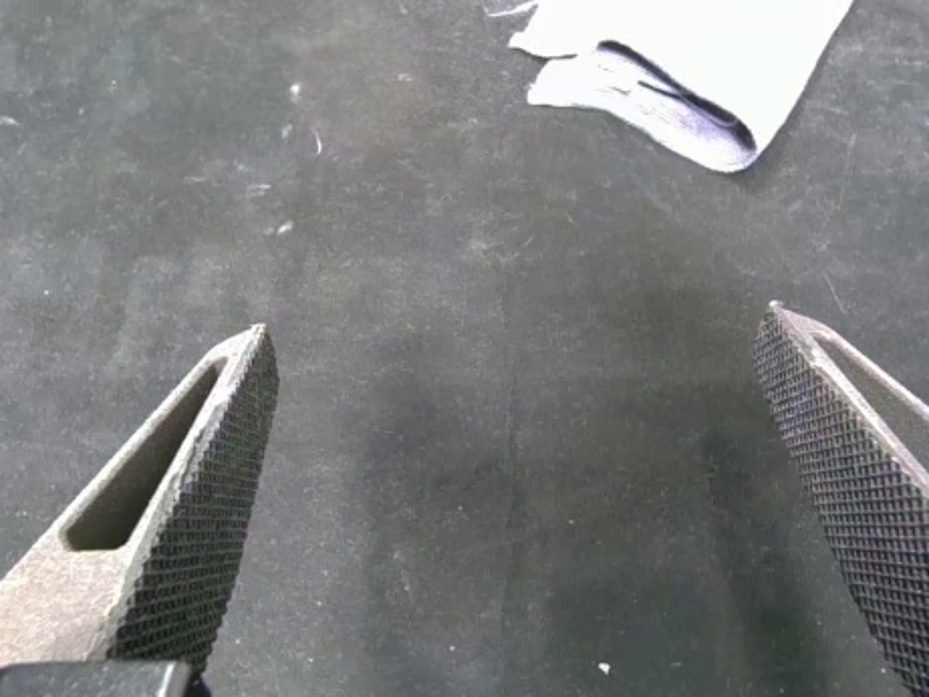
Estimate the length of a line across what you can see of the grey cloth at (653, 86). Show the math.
Real size ≈ 10.1 cm
Edge pixels: (531, 86), (805, 86)
Size in pixels = 805 - 531 = 274 px
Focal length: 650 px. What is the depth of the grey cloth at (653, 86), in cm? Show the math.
Depth = focal length · real size / size in pixels = 650 · 10.1 / 274 = 24.0 cm
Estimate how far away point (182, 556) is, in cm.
8.2
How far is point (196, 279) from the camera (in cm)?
21.3
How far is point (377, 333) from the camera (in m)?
0.21
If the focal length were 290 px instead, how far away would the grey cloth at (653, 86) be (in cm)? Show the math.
Depth = focal length · real size / size in pixels = 290 · 10.1 / 274 = 10.7 cm
